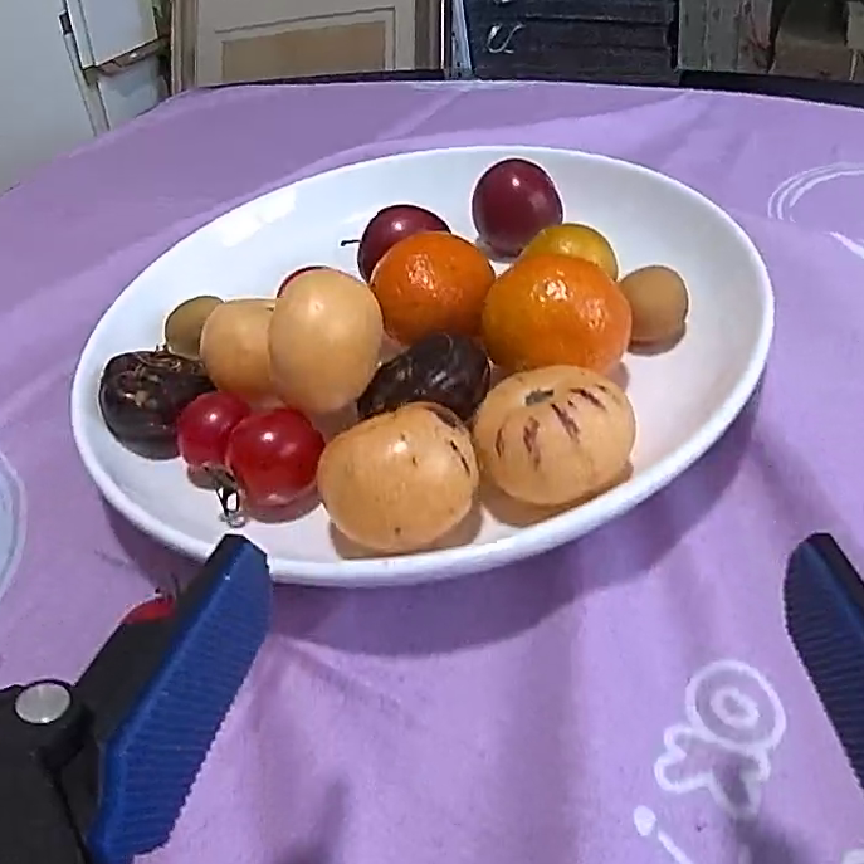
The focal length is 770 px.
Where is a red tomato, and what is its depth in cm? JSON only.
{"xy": [274, 450], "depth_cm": 21.8}
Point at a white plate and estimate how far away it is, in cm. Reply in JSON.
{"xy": [673, 229], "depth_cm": 31.4}
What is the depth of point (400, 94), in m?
0.604
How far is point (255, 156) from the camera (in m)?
0.526
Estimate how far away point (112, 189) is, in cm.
51.8
